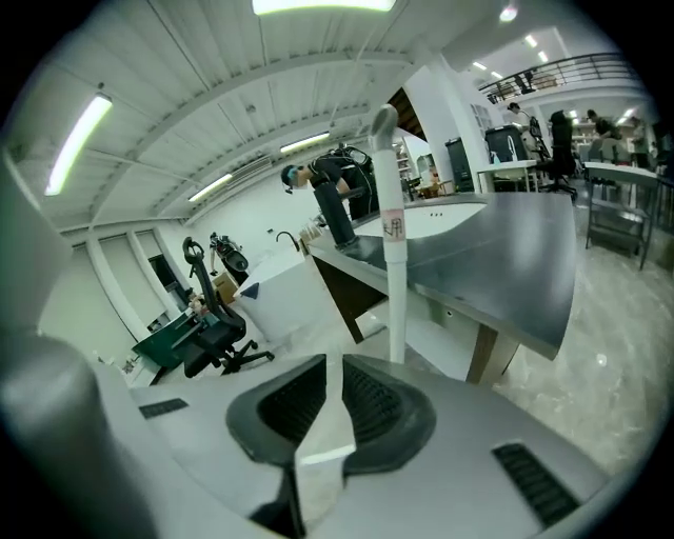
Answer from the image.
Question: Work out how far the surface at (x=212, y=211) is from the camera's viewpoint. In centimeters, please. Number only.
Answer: 355.8

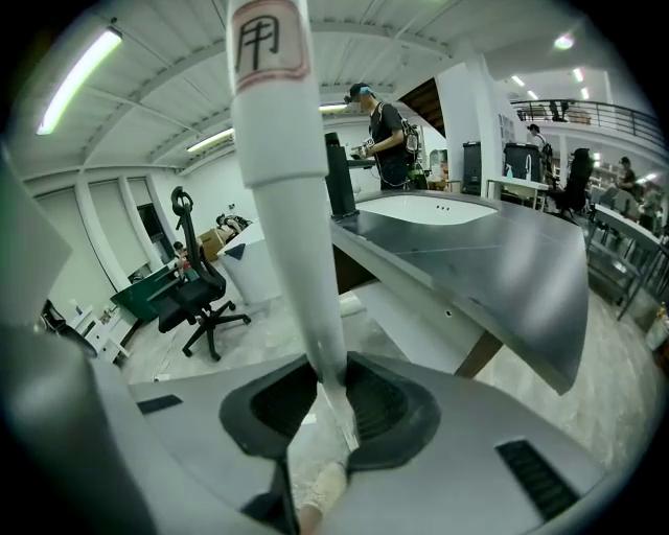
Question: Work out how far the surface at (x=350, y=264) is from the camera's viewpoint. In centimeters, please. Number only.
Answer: 89.5

